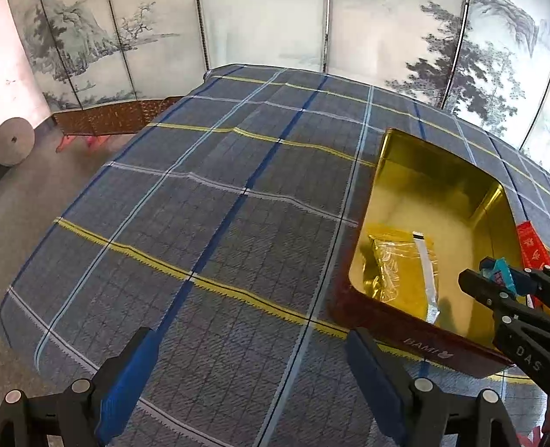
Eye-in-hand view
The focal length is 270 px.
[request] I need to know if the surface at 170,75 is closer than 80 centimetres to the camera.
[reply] no
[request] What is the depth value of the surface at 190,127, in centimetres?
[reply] 37.3 centimetres
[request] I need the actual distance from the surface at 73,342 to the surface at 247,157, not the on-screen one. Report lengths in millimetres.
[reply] 275 millimetres
